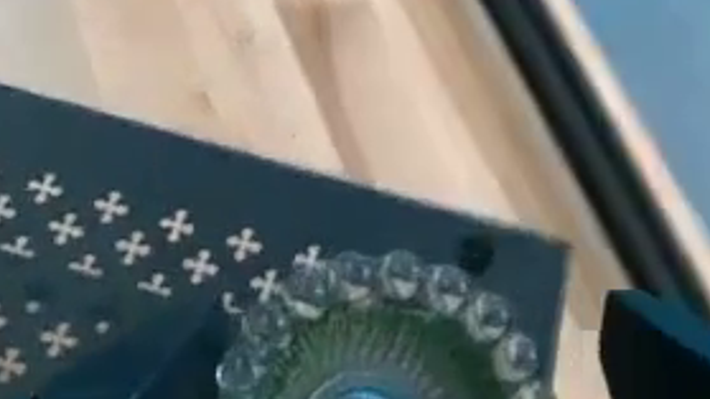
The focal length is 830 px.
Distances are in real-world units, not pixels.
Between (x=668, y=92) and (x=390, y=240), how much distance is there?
51.92 inches

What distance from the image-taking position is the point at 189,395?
86 millimetres

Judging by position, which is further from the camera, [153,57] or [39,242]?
[153,57]

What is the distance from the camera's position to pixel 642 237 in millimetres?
343

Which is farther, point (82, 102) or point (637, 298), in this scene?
point (82, 102)

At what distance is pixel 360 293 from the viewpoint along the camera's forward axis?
10.2 centimetres

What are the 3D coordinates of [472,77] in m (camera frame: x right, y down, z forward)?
(0.053, -0.056, 0.374)

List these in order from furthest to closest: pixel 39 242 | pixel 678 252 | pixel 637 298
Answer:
pixel 678 252 > pixel 39 242 > pixel 637 298

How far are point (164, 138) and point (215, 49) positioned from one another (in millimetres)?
179

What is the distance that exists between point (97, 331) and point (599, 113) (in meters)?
0.26

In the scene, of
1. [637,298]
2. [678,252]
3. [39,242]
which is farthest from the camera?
[678,252]

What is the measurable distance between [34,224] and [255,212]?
0.160 ft

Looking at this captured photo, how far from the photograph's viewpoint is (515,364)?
0.10 m

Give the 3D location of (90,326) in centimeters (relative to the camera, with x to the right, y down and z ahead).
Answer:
(-5.6, 2.7, 17.4)

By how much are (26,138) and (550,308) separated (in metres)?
0.13

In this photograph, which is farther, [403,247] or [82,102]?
[82,102]

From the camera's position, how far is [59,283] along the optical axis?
177 millimetres

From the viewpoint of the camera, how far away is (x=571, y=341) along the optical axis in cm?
33.0

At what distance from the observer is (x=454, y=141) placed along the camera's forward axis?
36.0 cm

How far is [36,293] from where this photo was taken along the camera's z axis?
175 mm

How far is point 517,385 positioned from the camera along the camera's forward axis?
0.10 metres

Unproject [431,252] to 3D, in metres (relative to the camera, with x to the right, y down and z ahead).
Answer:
(0.018, 0.012, 0.191)

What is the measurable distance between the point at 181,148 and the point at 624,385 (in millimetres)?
124
